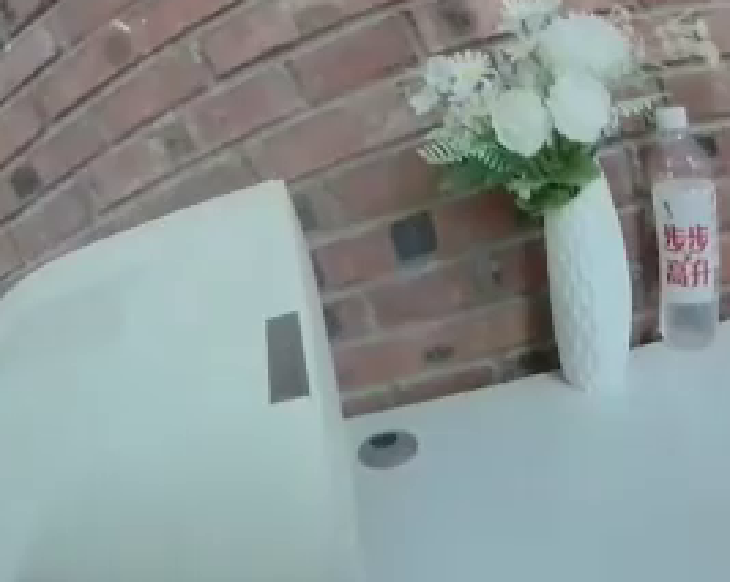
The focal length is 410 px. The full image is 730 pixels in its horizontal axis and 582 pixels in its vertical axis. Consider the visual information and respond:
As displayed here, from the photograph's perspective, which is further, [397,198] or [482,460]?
[397,198]

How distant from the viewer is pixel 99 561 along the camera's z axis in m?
0.062

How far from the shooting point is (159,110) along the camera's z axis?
381 millimetres

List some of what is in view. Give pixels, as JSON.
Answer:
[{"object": "water bottle", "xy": [684, 269]}]

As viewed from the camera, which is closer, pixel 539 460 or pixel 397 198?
pixel 539 460

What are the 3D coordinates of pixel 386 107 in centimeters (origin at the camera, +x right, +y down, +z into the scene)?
(2.8, -16.8, 40.9)

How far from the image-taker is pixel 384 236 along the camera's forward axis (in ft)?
1.451

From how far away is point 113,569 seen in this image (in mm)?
61

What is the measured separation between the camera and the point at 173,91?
378 mm

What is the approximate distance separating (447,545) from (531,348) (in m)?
0.252

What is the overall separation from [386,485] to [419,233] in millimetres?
241

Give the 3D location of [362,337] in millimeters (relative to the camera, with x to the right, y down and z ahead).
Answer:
(-2, 49, 470)

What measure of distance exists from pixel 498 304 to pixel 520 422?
4.75 inches

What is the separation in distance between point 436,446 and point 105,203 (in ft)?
1.401

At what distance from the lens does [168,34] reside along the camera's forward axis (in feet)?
1.188

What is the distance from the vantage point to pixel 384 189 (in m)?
0.429

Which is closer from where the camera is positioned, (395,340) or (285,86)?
(285,86)

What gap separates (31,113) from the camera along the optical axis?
1.171 ft
